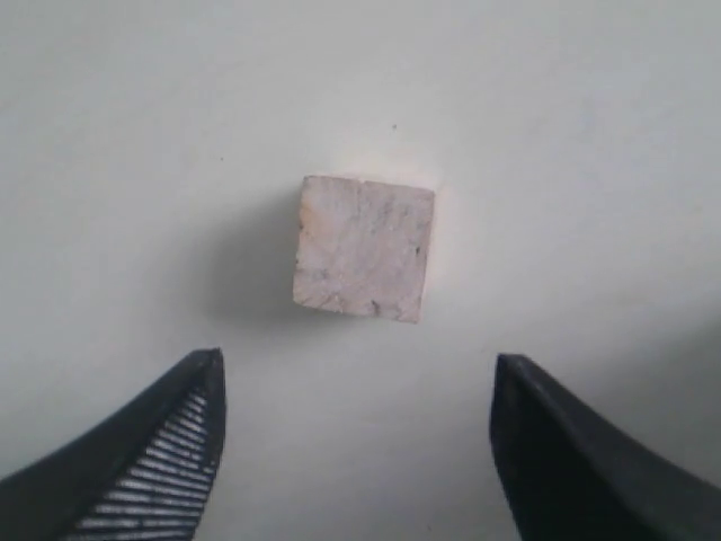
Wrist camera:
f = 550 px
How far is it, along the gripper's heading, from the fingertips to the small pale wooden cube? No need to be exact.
roughly 4 centimeters
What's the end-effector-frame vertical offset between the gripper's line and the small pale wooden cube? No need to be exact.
up by 2 centimeters
